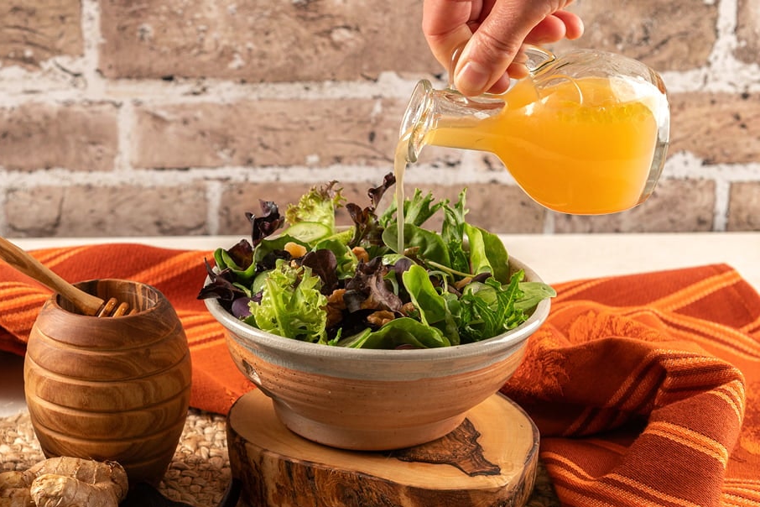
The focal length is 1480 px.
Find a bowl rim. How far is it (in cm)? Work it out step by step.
Location: (386, 356)
Edges: (220, 322), (543, 322)
Size in pixels = 543 - 220 = 323 px
Actual size ≈ 15.2 cm
Depth = focal length × actual size / size in pixels = 1480 × 15.2 / 323 = 69.6 cm
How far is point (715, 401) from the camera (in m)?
0.78
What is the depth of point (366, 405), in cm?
70.6
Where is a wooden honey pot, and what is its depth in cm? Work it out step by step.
Location: (110, 380)
Edges: (91, 281), (132, 483)
Size in pixels = √((132 - 91)² + (483 - 281)²) = 206 px
Actual size ≈ 10.2 cm
Depth = focal length × actual size / size in pixels = 1480 × 10.2 / 206 = 73.3 cm
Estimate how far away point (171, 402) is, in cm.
74.7
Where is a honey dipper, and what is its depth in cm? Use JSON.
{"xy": [40, 270], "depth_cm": 74.7}
